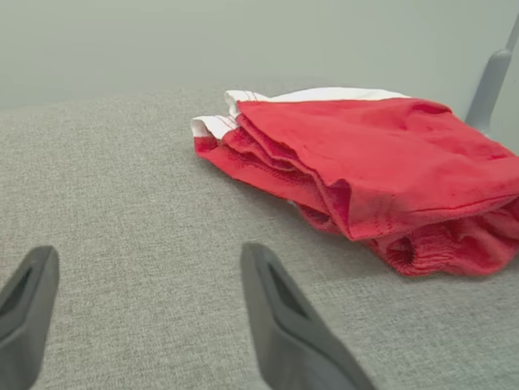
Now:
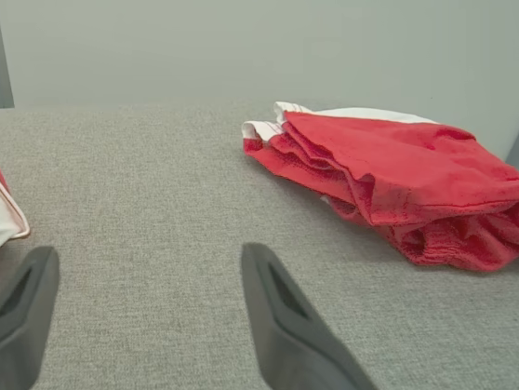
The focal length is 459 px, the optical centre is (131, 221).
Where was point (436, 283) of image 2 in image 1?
[430, 296]
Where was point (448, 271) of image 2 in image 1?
[442, 279]
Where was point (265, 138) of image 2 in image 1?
[218, 135]
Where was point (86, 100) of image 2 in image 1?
[27, 96]
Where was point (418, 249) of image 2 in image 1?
[405, 258]
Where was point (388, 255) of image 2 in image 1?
[371, 266]
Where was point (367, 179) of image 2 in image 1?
[341, 185]
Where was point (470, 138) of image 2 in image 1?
[445, 111]
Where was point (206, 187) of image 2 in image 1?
[155, 202]
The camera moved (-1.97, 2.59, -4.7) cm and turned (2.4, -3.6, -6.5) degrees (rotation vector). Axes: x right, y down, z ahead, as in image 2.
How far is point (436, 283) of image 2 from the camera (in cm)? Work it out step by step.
Same point in image 1: (430, 296)
Lens distortion: small
Without the rotation = (430, 296) rotated by (-2.4, 3.6, 6.5) degrees = (464, 357)
Disparity in y = 357 - 283 = 74 px
Pixels from centre = 357 - 221 = 136 px
Depth = (focal length * move down - pixels from centre * move ahead) / disparity = (459 * 2.59 - 136 * (-4.7)) / 74 = (1188.81 - (-639.2)) / 74 = 1828.01 / 74 = 24.7 cm
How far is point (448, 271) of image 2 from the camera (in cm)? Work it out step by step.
Same point in image 1: (442, 279)
Lens distortion: small
Without the rotation = (442, 279) rotated by (-2.4, 3.6, 6.5) degrees = (478, 340)
Disparity in y = 340 - 271 = 69 px
Pixels from centre = 340 - 221 = 119 px
Depth = (focal length * move down - pixels from centre * move ahead) / disparity = (459 * 2.59 - 119 * (-4.7)) / 69 = (1188.81 - (-559.3)) / 69 = 1748.11 / 69 = 25.3 cm
